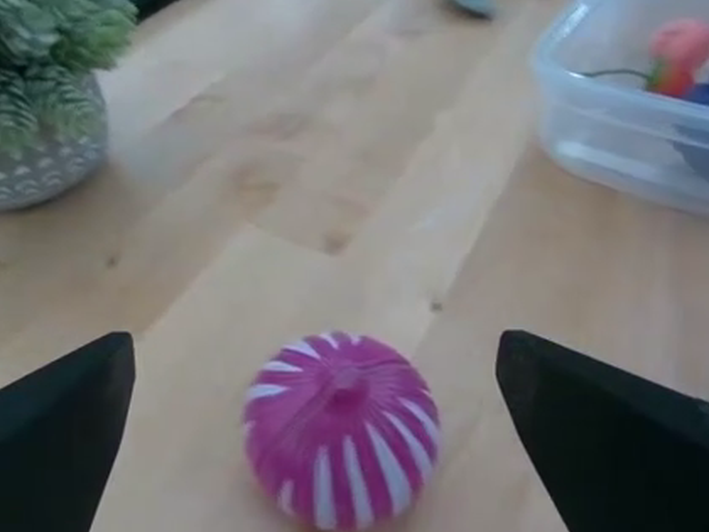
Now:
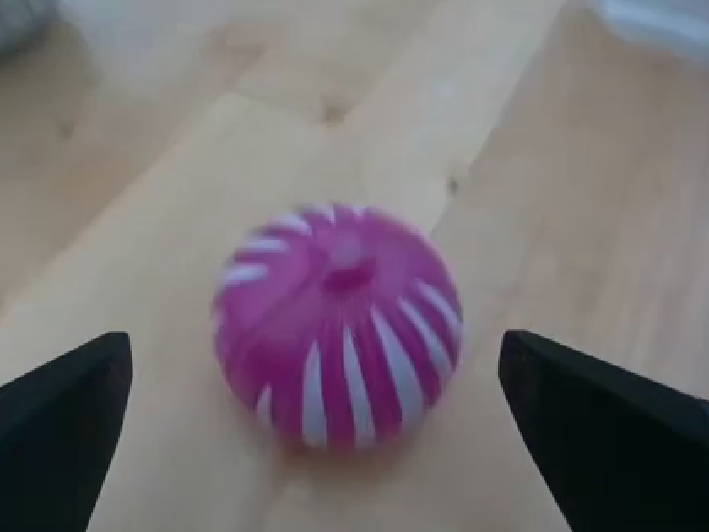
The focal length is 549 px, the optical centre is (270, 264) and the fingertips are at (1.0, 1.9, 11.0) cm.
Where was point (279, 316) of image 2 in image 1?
[296, 427]
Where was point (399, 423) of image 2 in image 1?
[391, 511]
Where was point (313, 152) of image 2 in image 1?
[319, 278]
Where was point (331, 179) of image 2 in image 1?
[336, 302]
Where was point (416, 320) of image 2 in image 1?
[401, 429]
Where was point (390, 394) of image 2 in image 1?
[384, 489]
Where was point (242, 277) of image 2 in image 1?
[266, 394]
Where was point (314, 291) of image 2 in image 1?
[322, 407]
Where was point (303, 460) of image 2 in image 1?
out of view
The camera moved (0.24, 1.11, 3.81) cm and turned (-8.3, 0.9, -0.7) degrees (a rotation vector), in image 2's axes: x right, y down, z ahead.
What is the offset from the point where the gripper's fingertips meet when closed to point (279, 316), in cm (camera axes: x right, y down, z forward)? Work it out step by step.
Match in image 1: (296, 427)
Lens distortion: small
Corrected for the turn = (296, 427) rotated by (8.3, -0.9, 0.7) degrees = (285, 344)
Parallax in y = 344 - 316 = 28 px
Pixels from centre = 344 - 264 = 80 px
Depth = (focal length * move down - pixels from centre * move ahead) / parallax = (549 * 1.11 - 80 * 3.81) / 28 = (609.39 - 304.8) / 28 = 304.59 / 28 = 10.9 cm
Right of the camera = (x - centre x) * depth / focal length = (279 - 270) * 10.9 / 549 = 0.2 cm
Down from the camera = (y - centre y) * depth / focal length = (316 - 264) * 10.9 / 549 = 1.0 cm
From the fingertips = (right, down, depth) - fingertips = (0.2, 1.0, 10.9) - (1.0, 1.9, 11.0) = (-0.8, -0.9, -0.1) cm
Between the fingers? yes
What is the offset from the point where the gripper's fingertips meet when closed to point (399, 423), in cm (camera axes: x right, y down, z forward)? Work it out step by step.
Match in image 1: (391, 511)
Lens distortion: small
Corrected for the turn = (391, 511) rotated by (8.3, -0.9, 0.7) degrees = (374, 421)
Parallax in x = 374 - 399 = -25 px
Pixels from centre = 374 - 270 = 104 px
Depth = (focal length * move right - pixels from centre * move ahead) / parallax = (549 * 0.24 - 104 * 3.81) / (-25) = (131.76 - 396.24) / (-25) = -264.48 / (-25) = 10.6 cm
Right of the camera = (x - centre x) * depth / focal length = (399 - 270) * 10.6 / 549 = 2.5 cm
Down from the camera = (y - centre y) * depth / focal length = (423 - 264) * 10.6 / 549 = 3.1 cm
From the fingertips = (right, down, depth) - fingertips = (2.5, 3.1, 10.6) - (1.0, 1.9, 11.0) = (1.5, 1.2, -0.4) cm
Between the fingers? yes
